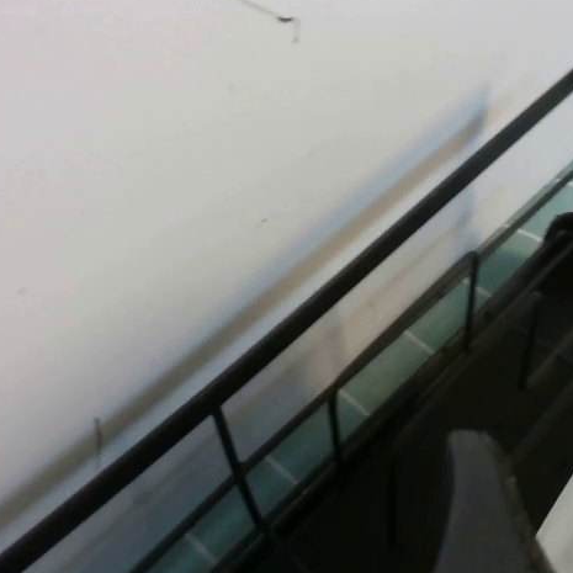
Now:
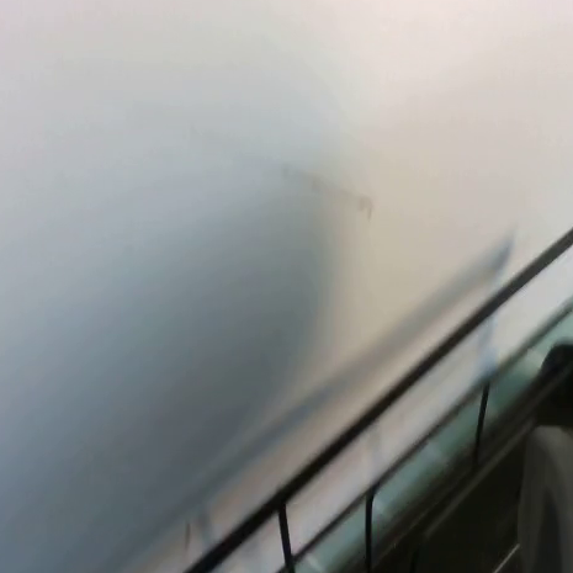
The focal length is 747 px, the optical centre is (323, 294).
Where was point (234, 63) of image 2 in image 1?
out of view
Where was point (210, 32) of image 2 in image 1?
out of view
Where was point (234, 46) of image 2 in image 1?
out of view
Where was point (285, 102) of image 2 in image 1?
out of view
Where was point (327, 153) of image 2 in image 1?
out of view
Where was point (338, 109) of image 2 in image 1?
out of view
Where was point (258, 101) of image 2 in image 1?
out of view
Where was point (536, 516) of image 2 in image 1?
on the gripper
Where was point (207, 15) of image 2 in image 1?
out of view
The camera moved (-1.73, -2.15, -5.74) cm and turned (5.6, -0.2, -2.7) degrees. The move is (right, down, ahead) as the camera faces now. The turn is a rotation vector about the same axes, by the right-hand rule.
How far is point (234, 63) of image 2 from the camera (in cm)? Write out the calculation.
In image 1: out of view, so can't triangulate
Estimated depth: about 18.3 cm
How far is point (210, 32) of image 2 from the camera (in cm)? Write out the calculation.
In image 1: out of view, so can't triangulate
Estimated depth: about 17.3 cm
